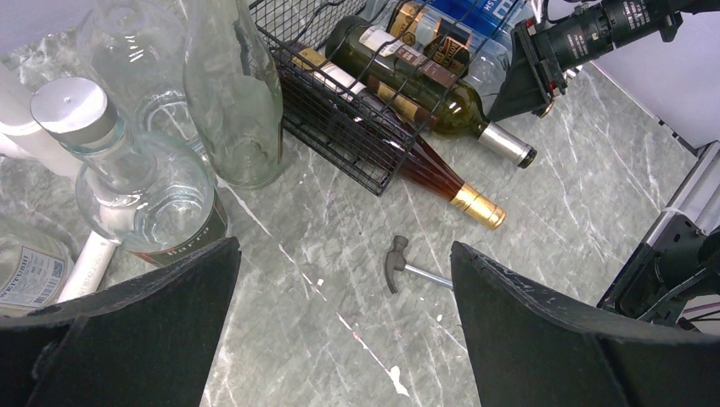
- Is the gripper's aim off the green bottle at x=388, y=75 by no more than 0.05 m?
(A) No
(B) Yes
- A
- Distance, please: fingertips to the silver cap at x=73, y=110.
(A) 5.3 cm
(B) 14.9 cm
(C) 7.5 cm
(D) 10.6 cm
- B
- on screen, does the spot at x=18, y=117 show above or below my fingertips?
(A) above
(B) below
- A
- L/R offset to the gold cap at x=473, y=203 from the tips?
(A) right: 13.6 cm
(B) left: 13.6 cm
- A
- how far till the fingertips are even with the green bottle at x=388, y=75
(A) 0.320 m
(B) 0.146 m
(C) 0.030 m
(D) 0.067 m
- A
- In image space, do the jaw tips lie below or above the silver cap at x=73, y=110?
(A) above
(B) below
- B
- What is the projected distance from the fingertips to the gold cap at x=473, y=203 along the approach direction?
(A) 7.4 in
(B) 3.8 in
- A
